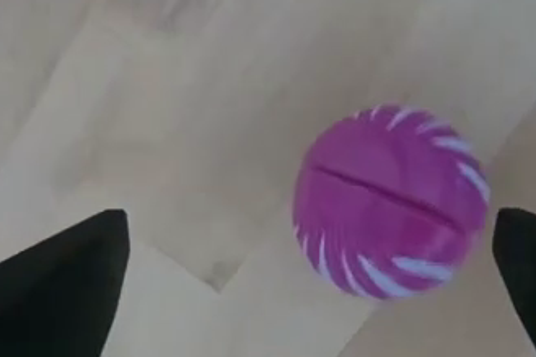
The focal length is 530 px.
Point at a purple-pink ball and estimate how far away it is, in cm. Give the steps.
Location: (390, 201)
Edges: (376, 297), (403, 108)
Apparent size = √((403 - 376)² + (297 - 108)²) = 191 px
Physical size ≈ 5.1 cm
Distance from the camera = focal length × physical size / apparent size = 530 × 5.1 / 191 = 14.2 cm
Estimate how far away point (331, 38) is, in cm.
17.0
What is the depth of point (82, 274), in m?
0.085
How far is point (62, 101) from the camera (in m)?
0.186
